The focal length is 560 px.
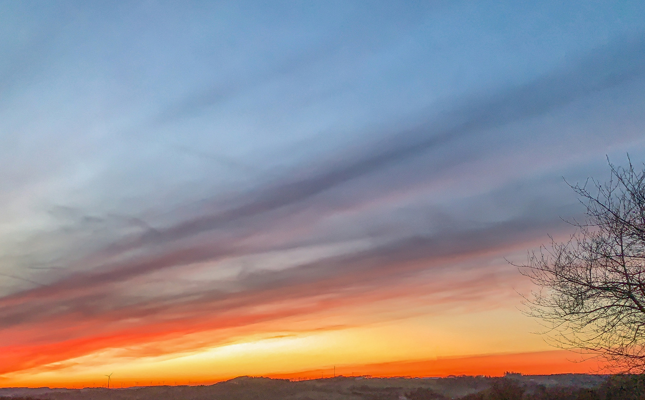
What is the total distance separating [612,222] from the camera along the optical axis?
15610 millimetres

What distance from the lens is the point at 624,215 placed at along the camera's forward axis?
15355 mm

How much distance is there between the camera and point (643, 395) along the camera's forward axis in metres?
15.0

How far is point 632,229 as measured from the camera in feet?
49.2

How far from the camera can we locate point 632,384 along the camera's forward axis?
15171 millimetres

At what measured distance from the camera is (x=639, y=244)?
48.9 feet

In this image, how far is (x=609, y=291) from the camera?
50.2 feet

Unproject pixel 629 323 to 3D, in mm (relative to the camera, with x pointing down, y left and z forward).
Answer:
(3387, -8412, 14976)

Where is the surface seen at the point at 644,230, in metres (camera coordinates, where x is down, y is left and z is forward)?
(0.82, -8.59, 14.62)

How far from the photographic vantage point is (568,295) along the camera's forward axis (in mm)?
16096

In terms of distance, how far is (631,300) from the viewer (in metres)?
15.0

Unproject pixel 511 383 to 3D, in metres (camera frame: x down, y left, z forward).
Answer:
(20.39, -21.05, 60.69)
